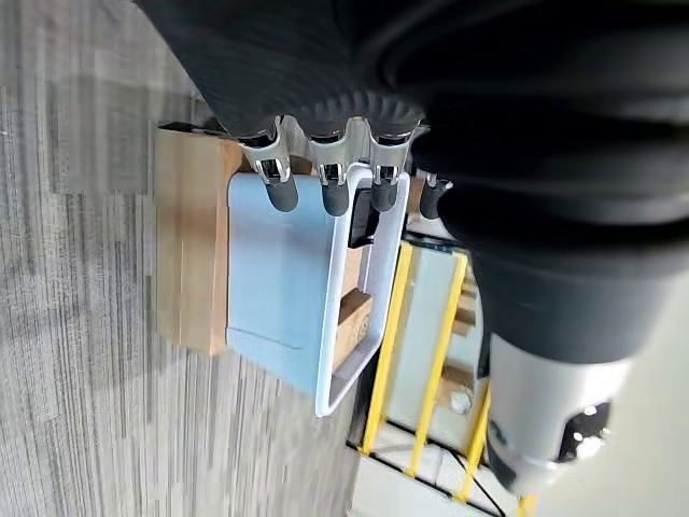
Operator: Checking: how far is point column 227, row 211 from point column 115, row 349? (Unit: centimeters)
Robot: ~36.6 cm
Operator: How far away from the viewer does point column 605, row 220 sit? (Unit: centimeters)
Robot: ~4.9 cm
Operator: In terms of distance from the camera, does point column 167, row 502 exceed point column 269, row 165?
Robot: yes
